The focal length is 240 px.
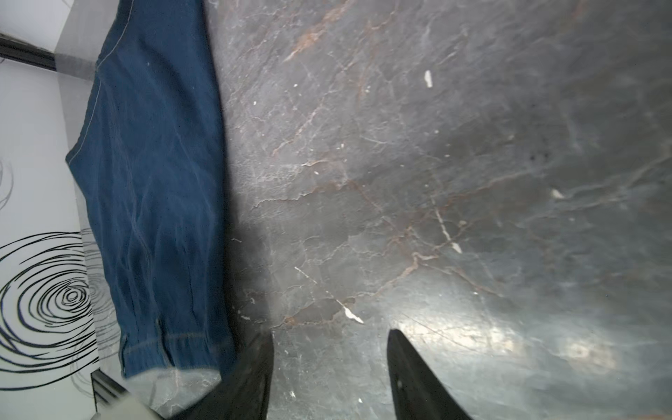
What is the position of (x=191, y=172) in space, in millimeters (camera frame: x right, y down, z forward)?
(-146, -36, 249)

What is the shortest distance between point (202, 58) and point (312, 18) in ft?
0.419

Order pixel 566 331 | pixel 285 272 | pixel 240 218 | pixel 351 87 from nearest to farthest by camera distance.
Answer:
pixel 566 331 < pixel 351 87 < pixel 285 272 < pixel 240 218

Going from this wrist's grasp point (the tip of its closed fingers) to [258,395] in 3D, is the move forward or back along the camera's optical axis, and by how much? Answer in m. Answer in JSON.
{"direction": "back", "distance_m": 0.018}

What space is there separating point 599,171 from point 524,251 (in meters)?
0.043

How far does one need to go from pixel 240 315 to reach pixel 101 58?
41.1cm

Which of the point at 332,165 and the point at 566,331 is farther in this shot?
the point at 332,165

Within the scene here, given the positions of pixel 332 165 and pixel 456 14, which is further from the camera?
pixel 332 165

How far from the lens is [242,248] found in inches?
9.08

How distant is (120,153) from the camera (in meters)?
0.345

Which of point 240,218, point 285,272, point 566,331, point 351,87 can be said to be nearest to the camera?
point 566,331

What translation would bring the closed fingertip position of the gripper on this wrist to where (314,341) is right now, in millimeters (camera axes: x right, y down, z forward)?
(-13, 49, 95)

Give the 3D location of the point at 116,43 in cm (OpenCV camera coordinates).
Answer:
(-28.5, -20.7, 31.3)

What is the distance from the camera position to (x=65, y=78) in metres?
0.534

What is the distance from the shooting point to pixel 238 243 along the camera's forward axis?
0.232 meters

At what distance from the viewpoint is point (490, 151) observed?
0.394 feet

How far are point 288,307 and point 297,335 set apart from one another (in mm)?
23

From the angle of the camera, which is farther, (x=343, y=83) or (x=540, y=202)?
(x=343, y=83)

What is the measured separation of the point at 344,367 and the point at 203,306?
0.165 meters

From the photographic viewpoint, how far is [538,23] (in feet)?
0.352

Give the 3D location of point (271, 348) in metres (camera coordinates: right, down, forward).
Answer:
(-0.023, 0.051, 0.092)

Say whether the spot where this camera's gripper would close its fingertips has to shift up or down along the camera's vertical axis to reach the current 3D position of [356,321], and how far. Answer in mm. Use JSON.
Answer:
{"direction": "down", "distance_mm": 24}

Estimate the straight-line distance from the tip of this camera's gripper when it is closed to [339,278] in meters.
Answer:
0.079

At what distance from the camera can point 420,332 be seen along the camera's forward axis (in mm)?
145

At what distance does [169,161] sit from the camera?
26.8cm

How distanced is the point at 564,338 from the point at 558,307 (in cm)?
1.4

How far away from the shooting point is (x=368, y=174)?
156 millimetres
